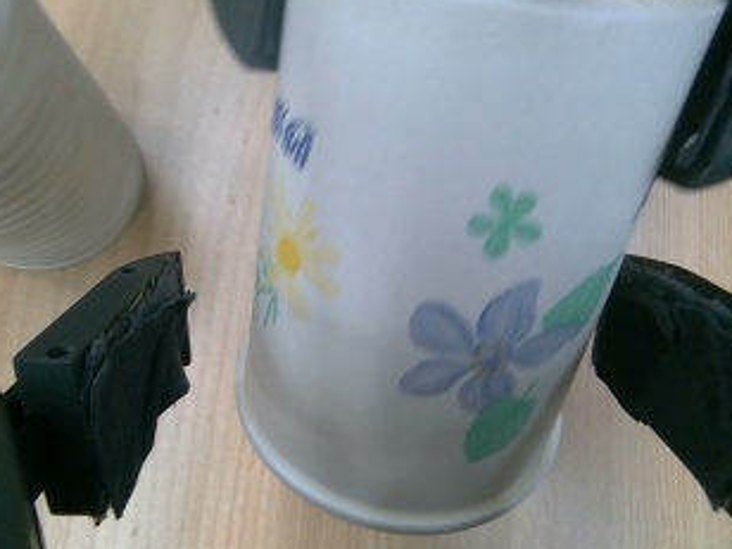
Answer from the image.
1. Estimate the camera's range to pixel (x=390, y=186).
2.1 in
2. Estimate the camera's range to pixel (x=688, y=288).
3.3 in
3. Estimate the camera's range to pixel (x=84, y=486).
2.6 in
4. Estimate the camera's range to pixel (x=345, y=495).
3.4 in
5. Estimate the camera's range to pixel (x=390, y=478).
3.3 in
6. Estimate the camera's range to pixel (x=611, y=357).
3.8 in
